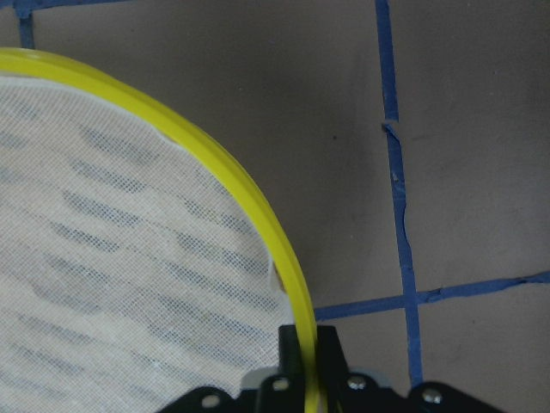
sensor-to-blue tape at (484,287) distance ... 30.6 cm
